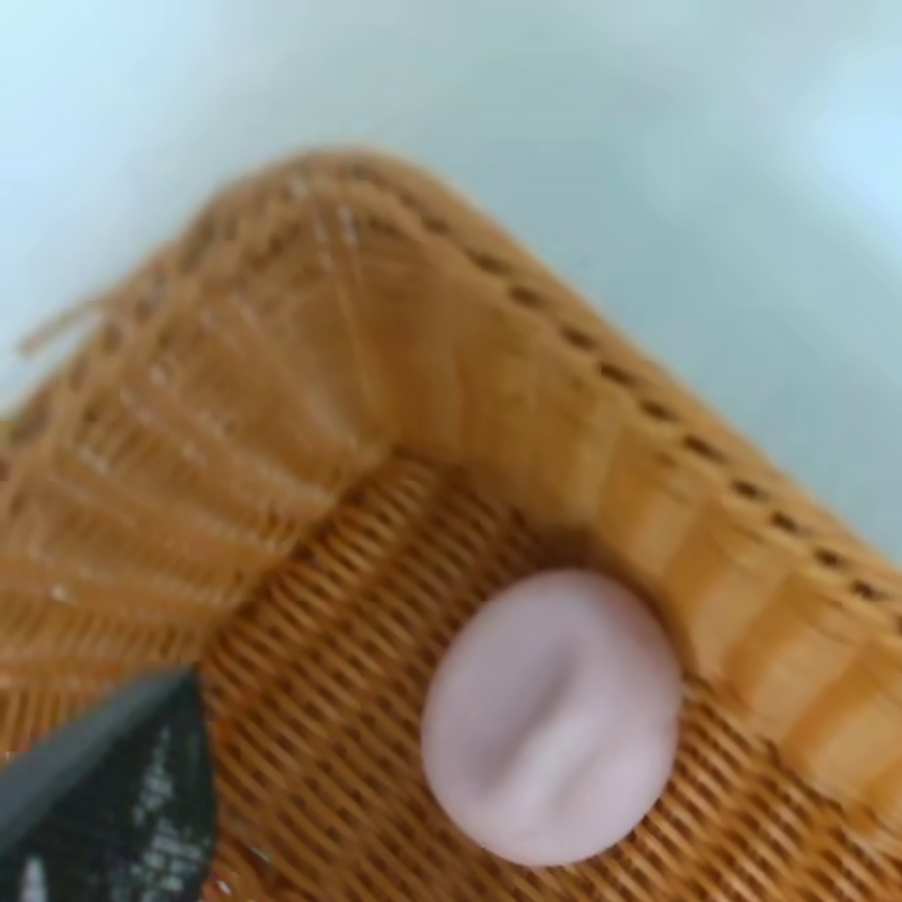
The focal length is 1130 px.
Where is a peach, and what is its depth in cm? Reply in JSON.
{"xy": [551, 716], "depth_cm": 27.4}
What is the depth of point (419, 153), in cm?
34.1
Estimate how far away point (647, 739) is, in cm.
28.3
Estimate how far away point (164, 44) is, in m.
0.35
